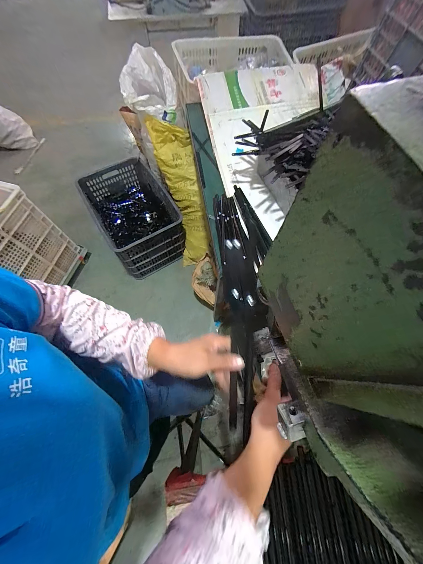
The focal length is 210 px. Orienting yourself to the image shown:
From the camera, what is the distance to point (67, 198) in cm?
204.6

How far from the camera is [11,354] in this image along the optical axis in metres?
0.189

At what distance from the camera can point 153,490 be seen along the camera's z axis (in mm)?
955

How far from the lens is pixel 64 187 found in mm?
2119

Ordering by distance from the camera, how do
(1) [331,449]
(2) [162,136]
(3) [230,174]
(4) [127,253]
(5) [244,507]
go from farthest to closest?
(2) [162,136] → (4) [127,253] → (3) [230,174] → (5) [244,507] → (1) [331,449]

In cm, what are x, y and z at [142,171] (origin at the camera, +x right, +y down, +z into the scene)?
(-51.3, -82.9, 156.0)

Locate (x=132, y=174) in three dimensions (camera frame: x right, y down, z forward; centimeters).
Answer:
(-60.2, -82.2, 158.8)

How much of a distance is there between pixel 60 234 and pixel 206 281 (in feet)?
3.034

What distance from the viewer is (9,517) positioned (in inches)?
5.88

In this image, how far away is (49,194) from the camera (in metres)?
2.042

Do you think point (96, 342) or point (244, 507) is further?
point (96, 342)

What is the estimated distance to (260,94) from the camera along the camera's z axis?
1182 mm

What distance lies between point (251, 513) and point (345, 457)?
19.0cm

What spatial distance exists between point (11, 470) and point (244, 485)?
0.236 m

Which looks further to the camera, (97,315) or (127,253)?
(127,253)

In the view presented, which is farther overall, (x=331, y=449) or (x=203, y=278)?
(x=203, y=278)

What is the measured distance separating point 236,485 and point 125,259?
118.7cm

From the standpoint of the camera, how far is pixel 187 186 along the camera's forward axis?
4.247 feet

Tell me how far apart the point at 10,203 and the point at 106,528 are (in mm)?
1271

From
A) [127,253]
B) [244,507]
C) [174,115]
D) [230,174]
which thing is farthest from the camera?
[174,115]

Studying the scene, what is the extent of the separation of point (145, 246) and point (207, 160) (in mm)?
585

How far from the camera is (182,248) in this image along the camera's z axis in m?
1.514

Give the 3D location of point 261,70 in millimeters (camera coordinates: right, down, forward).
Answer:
(285, -1214, 1197)
